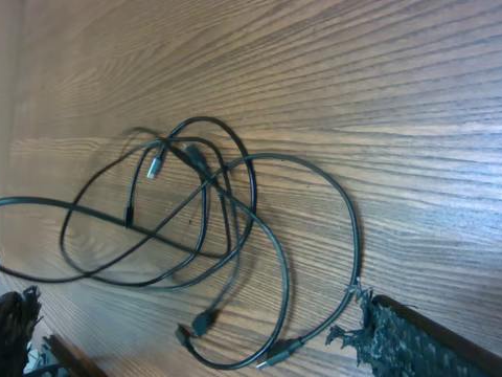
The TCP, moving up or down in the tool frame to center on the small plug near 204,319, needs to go 195 mm down.
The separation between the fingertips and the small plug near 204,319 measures 269 mm.
